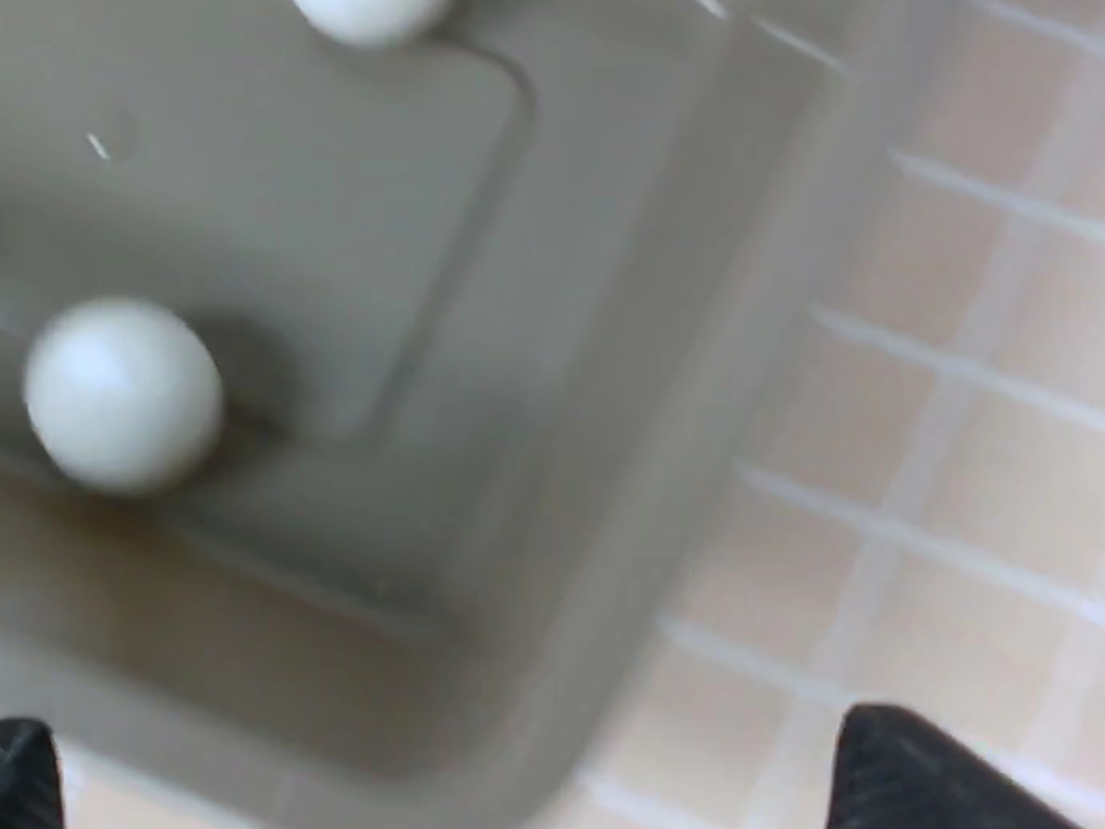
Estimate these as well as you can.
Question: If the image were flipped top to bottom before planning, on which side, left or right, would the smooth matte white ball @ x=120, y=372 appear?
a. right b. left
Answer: b. left

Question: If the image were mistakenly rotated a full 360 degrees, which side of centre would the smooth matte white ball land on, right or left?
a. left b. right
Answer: a. left

